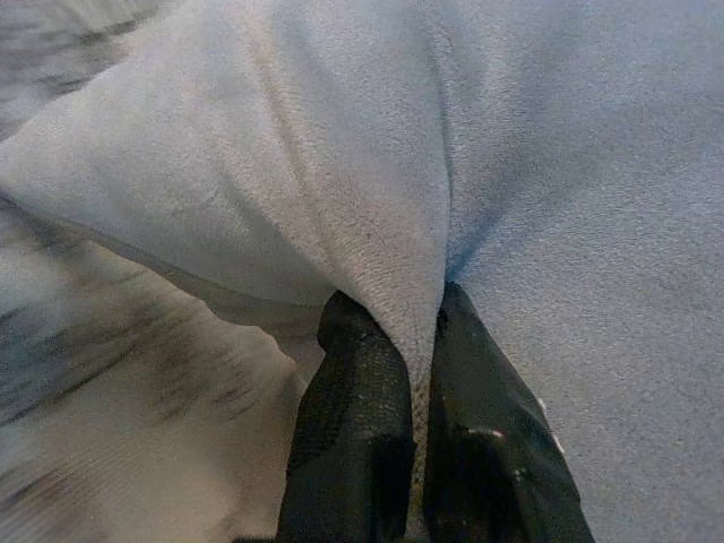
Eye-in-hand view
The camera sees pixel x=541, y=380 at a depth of 83 millimetres.
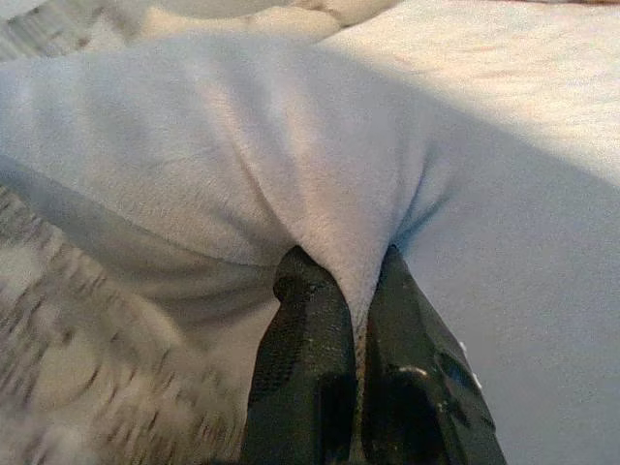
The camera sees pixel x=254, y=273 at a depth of 98 millimetres.
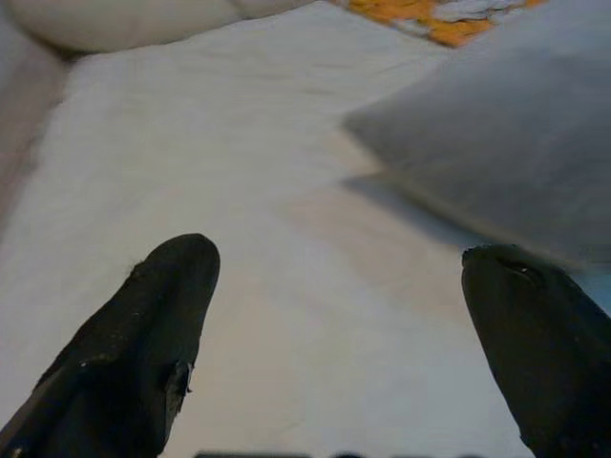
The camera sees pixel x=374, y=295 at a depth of 326 millimetres.
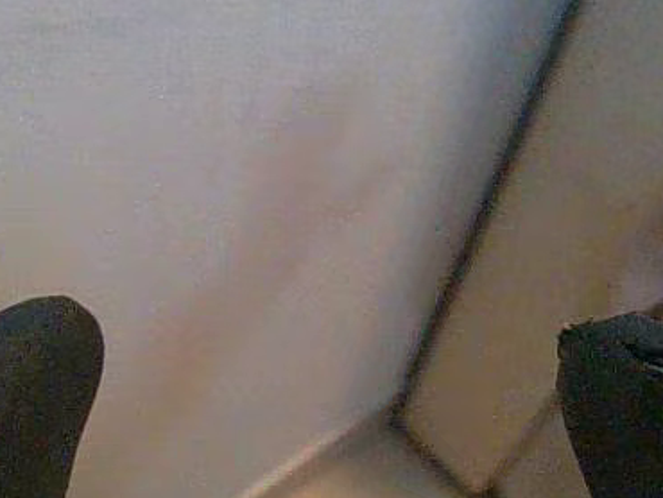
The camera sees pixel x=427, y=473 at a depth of 924 millimetres.
